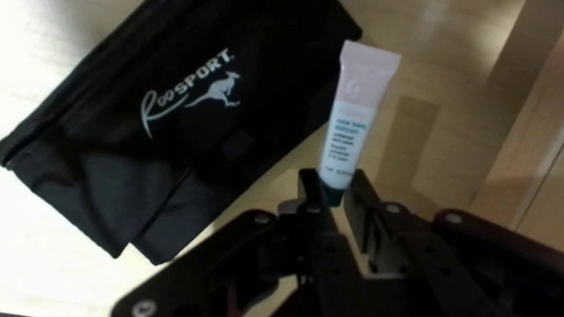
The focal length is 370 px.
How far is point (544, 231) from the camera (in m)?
0.162
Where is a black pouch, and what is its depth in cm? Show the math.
Pixel: (195, 96)
Endpoints: (118, 27), (259, 175)
Size in the image = sqrt((259 - 118)^2 + (175 - 27)^2) = 204 px
Real size ≈ 10.0 cm
Depth = focal length * real size / size in the image = 370 * 10.0 / 204 = 18.1 cm
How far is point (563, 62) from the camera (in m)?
0.157
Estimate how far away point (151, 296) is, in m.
0.086
